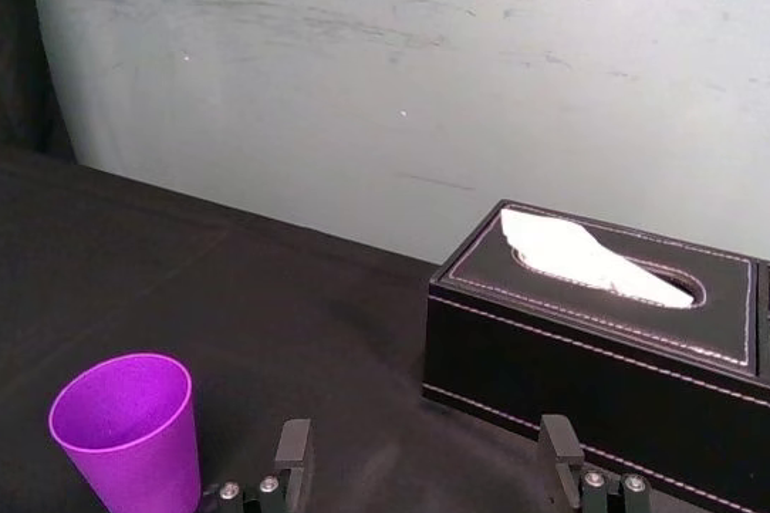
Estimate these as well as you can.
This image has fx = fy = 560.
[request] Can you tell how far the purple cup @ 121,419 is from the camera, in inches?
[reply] It's roughly 12.0 in from the lens.
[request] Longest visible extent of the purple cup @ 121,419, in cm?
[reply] around 9.3 cm
